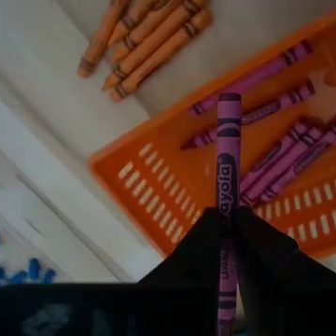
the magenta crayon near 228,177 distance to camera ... 103 mm
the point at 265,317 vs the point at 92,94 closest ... the point at 265,317
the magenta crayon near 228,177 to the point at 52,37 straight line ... 167 mm
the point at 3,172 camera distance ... 288 mm
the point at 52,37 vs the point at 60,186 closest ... the point at 52,37
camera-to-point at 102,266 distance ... 316 mm
